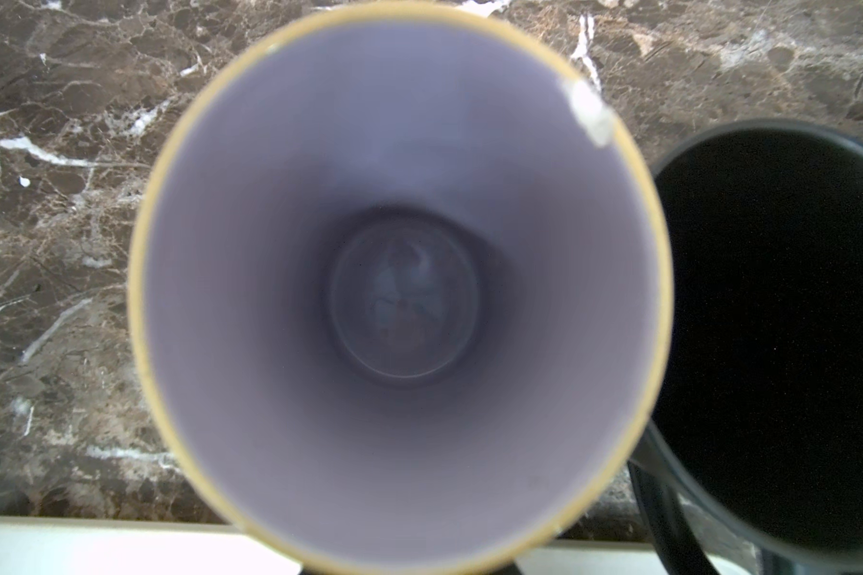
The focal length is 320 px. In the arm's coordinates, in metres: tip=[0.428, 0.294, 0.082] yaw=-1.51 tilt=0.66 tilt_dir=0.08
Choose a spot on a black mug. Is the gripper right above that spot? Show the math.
Black mug: pixel (757, 438)
Going straight down, the gripper lands at: (409, 420)
Gap right in the image: about 0.109 m
Gap up in the image: about 0.006 m (as if seen from straight overhead; perspective puts the point's pixel below the landing spot)
Image right, in the arm's axes = (cos(yaw), sin(yaw)) = (cos(-1.51), sin(-1.51)) = (0.061, -0.998)
Image up, in the arm's axes = (-sin(yaw), cos(yaw)) = (0.998, 0.061)
Move = gap right * image right + gap up * image up = 0.109 * (0.061, -0.998) + 0.006 * (0.998, 0.061) = (0.013, -0.108) m
Goal = tip + move = (0.428, 0.294) + (0.013, -0.108) = (0.441, 0.186) m
Length of the move = sqrt(0.013^2 + (-0.108)^2) = 0.109 m
Lined up (within 0.02 m)? 0.109 >= 0.02, so no
